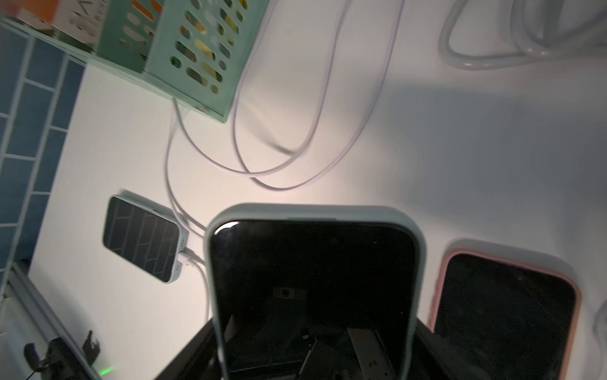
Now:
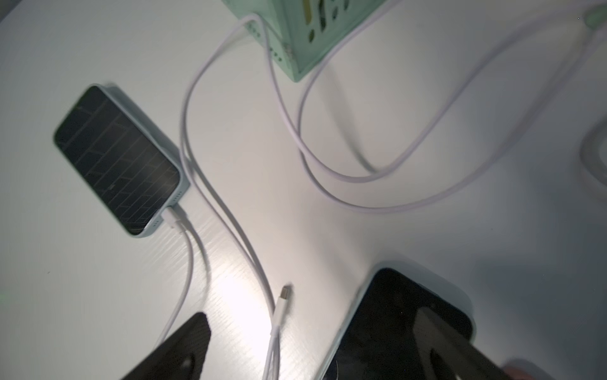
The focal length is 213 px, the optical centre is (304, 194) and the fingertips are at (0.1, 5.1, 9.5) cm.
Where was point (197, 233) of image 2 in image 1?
[203, 260]
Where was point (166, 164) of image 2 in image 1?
[168, 225]
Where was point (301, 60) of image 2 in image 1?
[218, 108]
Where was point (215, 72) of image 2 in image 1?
[175, 144]
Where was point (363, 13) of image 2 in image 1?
[246, 50]
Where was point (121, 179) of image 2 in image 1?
[146, 248]
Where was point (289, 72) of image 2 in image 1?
[215, 119]
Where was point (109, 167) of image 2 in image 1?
[136, 243]
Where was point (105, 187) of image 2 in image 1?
[139, 258]
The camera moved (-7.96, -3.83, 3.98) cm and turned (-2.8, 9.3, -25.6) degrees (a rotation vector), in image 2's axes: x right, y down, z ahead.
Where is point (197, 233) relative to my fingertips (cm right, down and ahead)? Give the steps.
Match in image 1: (203, 260)
Lens distortion: small
With the camera's turn undone = (203, 260) rotated by (2.8, -9.3, 25.6) degrees = (140, 193)
Parallax in x = 140 - 197 = -57 px
Pixels from centre = 140 - 304 = -164 px
Depth = (focal length * move right - pixels from centre * move ahead) / parallax = (213 * (-7.96) - (-164) * 3.98) / (-57) = (-1695.48 - (-652.72)) / (-57) = -1042.76 / (-57) = 18.3 cm
Right of the camera ≈ -9.2 cm
Down from the camera ≈ 3.1 cm
Offset = (right, down, depth) - fingertips = (-9.2, 3.1, 18.3) - (0.1, 5.1, 9.5) = (-9.3, -2.0, 8.8) cm
Between the fingers? no
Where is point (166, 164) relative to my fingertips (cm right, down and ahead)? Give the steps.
Match in image 1: (168, 225)
Lens distortion: small
With the camera's turn undone = (168, 225) rotated by (2.8, -9.3, 25.6) degrees = (116, 140)
Parallax in x = 116 - 166 = -50 px
Pixels from centre = 116 - 304 = -188 px
Depth = (focal length * move right - pixels from centre * move ahead) / parallax = (213 * (-7.96) - (-188) * 3.98) / (-50) = (-1695.48 - (-748.24)) / (-50) = -947.24 / (-50) = 18.9 cm
Right of the camera ≈ -12.2 cm
Down from the camera ≈ -2.5 cm
Offset = (right, down, depth) - fingertips = (-12.2, -2.5, 18.9) - (0.1, 5.1, 9.5) = (-12.3, -7.6, 9.4) cm
Between the fingers? no
